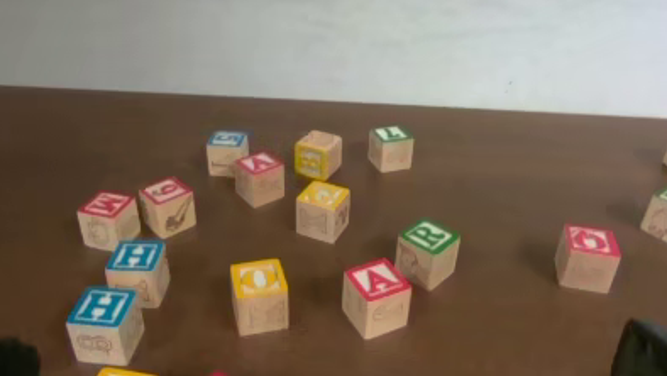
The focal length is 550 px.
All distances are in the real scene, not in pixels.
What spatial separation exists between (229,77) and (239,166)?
220 millimetres

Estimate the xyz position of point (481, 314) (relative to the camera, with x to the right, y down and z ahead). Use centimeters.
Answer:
(9.1, 7.8, 34.7)

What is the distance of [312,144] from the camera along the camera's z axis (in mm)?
467

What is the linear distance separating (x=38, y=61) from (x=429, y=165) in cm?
46.9

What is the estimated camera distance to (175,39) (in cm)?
60.1

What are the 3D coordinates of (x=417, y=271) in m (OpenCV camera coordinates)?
(0.054, 0.054, 0.362)

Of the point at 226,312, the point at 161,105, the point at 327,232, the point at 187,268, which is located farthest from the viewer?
the point at 161,105

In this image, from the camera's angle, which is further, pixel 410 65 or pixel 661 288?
pixel 410 65

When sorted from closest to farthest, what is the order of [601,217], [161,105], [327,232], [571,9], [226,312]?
[226,312]
[327,232]
[601,217]
[571,9]
[161,105]

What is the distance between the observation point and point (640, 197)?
1.549ft

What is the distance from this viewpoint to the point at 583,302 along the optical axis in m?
0.360

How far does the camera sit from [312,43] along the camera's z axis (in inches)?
23.36

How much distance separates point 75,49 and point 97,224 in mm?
333

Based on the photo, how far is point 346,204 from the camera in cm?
40.5

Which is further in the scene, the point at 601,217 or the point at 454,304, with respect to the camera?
the point at 601,217

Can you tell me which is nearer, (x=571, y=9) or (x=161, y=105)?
(x=571, y=9)

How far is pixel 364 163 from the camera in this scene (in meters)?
0.506

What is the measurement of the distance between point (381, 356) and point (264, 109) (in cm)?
35.9

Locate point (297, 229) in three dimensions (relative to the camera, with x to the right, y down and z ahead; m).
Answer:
(-0.028, 0.030, 0.409)

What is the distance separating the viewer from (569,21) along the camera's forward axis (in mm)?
562

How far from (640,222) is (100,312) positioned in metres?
0.396

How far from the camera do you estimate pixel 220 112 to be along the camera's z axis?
59.5 centimetres

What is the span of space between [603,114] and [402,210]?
0.314 metres
